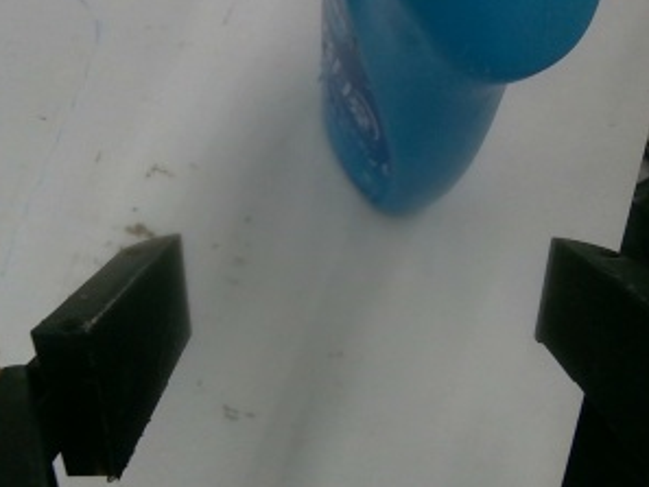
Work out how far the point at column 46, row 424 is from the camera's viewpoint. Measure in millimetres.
Somewhere near 70 millimetres.
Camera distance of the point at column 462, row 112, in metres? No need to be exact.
0.14 metres from the camera.
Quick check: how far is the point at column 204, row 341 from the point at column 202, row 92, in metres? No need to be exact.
My estimate is 0.13 metres.
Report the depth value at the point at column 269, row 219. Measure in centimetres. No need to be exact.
Roughly 25 centimetres from the viewpoint.
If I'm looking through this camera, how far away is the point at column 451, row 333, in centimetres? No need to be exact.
It's about 24 centimetres away.
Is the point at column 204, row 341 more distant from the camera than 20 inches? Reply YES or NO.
NO
